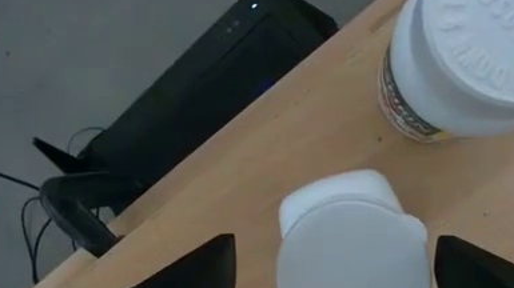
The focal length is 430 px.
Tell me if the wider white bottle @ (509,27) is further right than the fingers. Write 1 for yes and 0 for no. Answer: 1
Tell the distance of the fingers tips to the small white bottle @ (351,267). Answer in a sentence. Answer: From the end effector fingertips to the small white bottle @ (351,267) it is 6 millimetres.
